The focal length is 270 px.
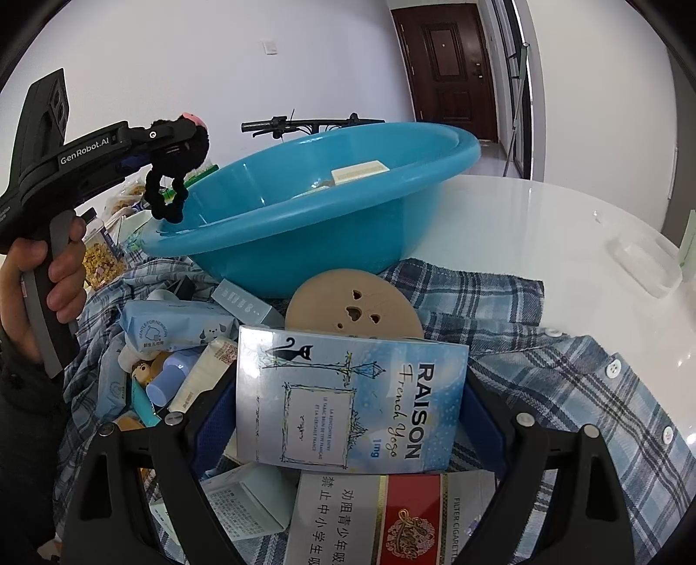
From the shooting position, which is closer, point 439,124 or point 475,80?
point 439,124

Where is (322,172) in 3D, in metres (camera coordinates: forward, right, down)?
(0.384, -0.037, -0.183)

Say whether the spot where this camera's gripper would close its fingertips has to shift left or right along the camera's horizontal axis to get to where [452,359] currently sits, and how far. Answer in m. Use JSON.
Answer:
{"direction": "right", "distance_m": 0.039}

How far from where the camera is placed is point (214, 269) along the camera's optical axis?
7.16 inches

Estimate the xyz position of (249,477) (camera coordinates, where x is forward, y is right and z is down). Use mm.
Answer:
(80, -37, 72)

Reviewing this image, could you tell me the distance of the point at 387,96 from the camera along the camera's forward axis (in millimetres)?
2252

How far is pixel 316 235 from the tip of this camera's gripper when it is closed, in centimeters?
7.5

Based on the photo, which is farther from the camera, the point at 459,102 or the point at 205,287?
the point at 459,102

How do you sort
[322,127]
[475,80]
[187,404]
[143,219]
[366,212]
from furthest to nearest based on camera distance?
[475,80] > [322,127] > [143,219] > [366,212] > [187,404]

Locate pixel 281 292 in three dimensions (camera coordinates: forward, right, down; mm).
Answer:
(192, -47, 1)

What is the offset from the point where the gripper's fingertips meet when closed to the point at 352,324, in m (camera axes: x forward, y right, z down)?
(0.014, 0.002, -0.019)

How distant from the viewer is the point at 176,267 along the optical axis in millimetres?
319

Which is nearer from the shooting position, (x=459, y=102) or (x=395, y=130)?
(x=395, y=130)

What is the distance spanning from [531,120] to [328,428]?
8.256ft

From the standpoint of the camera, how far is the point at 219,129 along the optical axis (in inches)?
32.53

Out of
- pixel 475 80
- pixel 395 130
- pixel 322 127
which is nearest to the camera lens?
pixel 395 130

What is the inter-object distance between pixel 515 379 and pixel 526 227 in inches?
7.54

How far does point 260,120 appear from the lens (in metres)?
0.999

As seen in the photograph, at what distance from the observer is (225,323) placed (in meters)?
0.158

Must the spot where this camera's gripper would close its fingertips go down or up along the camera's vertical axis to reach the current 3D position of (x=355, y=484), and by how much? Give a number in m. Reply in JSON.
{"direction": "down", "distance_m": 0.040}

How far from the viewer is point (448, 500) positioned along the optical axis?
0.250 feet

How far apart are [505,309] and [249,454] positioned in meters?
0.177

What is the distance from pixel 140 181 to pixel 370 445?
82.5 centimetres

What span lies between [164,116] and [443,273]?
0.989 meters

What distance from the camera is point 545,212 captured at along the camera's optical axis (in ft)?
0.823

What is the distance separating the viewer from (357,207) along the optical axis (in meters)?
0.120

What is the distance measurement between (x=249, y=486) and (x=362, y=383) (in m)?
0.060
